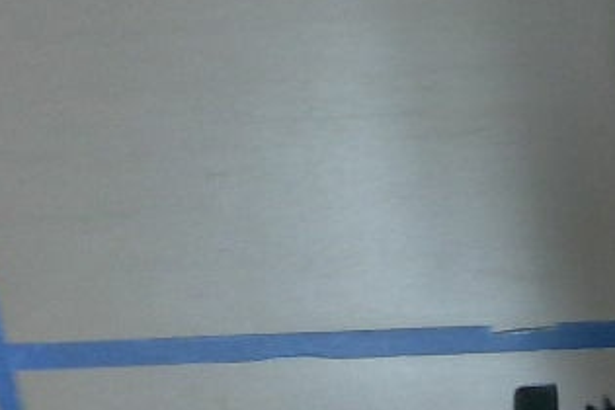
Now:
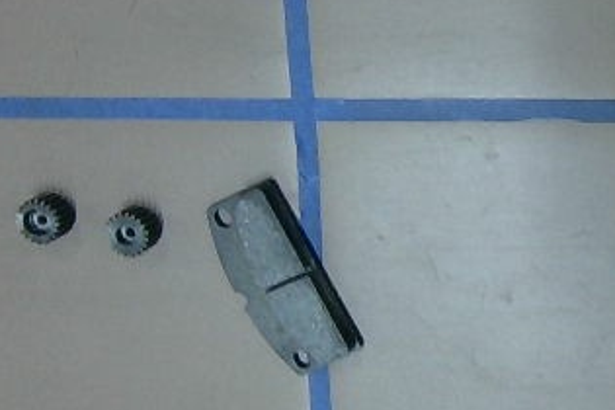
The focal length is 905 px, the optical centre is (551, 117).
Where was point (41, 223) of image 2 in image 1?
out of view
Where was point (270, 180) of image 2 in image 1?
out of view
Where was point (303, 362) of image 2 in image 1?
out of view
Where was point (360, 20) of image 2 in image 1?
[50, 252]
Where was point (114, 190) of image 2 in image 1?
out of view
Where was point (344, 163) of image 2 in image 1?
out of view
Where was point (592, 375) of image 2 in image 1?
out of view
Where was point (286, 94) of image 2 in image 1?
out of view
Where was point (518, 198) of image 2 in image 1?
out of view
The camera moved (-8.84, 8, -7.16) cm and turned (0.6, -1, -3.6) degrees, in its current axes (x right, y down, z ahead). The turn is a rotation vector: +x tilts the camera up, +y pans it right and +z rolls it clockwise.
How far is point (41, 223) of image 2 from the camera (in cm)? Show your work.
Same point in image 1: out of view, so can't triangulate
Estimated depth ≈ 41.0 cm
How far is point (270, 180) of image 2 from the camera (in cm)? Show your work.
Same point in image 1: out of view, so can't triangulate
Estimated depth ≈ 40.2 cm
